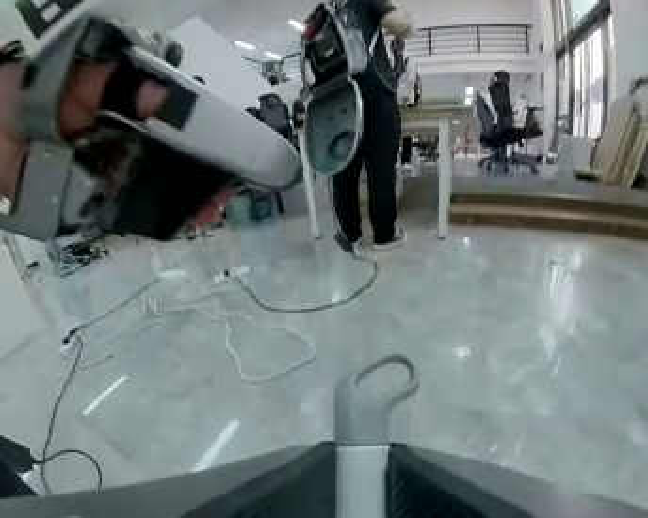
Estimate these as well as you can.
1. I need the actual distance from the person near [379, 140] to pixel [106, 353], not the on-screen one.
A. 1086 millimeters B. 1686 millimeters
B.
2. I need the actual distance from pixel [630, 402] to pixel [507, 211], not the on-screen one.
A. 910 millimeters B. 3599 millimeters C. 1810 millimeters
C.
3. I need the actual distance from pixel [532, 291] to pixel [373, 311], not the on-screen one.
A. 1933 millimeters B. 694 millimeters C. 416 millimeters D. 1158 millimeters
B.
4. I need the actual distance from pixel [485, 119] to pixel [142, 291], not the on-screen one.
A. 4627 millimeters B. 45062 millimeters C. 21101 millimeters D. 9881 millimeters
A.
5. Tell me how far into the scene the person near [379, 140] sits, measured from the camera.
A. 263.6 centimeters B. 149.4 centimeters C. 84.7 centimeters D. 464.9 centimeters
B.
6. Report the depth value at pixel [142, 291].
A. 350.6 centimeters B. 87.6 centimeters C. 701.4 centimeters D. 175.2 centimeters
D.
